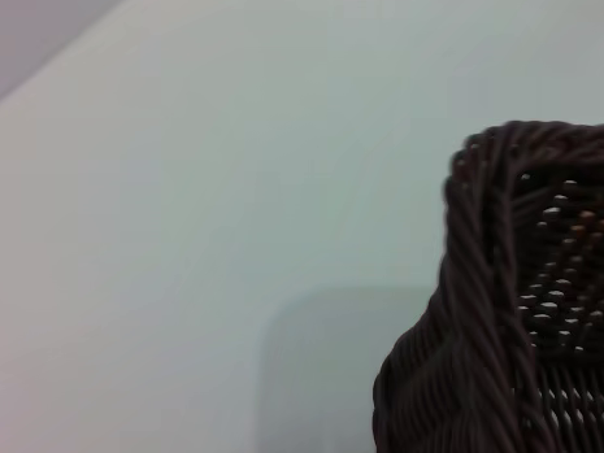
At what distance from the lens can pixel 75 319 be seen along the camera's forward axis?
1.135 feet

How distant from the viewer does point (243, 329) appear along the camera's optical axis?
35.1cm

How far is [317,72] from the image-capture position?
0.426 m

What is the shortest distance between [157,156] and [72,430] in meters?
0.137

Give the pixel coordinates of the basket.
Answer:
[535, 339]

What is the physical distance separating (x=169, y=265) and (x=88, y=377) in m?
0.061

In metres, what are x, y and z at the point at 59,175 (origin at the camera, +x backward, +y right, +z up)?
(-0.382, -0.116, 0.024)

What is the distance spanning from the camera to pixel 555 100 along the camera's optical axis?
1.415 ft

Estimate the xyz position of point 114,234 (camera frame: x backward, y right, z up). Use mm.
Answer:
(-368, -86, -4)

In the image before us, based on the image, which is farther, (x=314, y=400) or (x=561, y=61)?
(x=561, y=61)

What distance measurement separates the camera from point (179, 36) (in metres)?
0.430

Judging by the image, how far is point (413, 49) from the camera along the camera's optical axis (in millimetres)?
441

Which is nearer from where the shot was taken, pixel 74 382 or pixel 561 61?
pixel 74 382

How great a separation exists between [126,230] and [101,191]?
0.081 feet

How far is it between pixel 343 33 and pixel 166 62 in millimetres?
99

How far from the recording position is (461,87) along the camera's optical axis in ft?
1.416

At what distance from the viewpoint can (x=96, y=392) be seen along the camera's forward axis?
0.331 m
